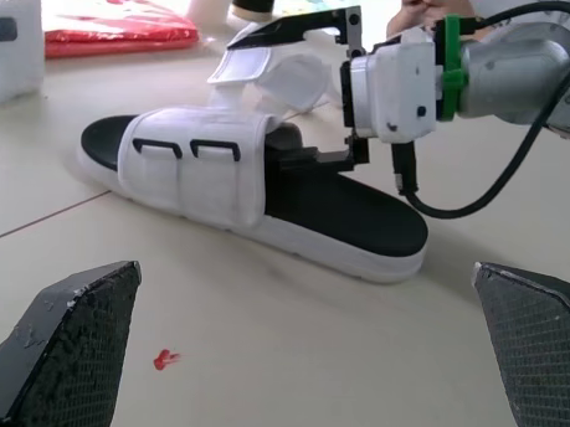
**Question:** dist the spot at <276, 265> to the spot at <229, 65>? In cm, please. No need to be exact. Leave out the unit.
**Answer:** 15

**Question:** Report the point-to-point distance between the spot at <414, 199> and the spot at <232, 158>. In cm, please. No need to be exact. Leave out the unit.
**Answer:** 13

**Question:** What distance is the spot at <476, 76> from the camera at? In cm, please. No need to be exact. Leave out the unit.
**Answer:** 30

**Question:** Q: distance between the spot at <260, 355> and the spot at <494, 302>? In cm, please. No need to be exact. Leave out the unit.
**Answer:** 18

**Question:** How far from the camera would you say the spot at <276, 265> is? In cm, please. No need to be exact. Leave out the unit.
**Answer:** 32

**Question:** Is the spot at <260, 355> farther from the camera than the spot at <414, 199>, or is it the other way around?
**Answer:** spot at <414, 199>

